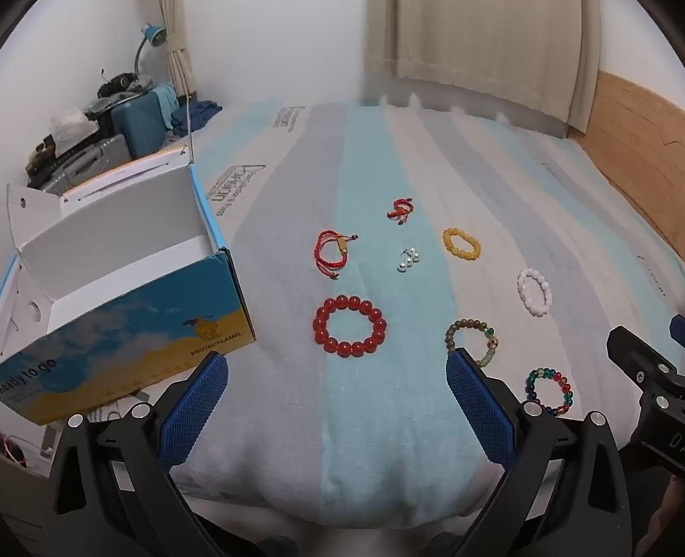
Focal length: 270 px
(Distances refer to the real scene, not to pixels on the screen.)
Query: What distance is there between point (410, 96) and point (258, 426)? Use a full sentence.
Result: The vector from point (410, 96) to point (258, 426) has a length of 1356mm.
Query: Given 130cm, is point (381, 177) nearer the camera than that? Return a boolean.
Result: True
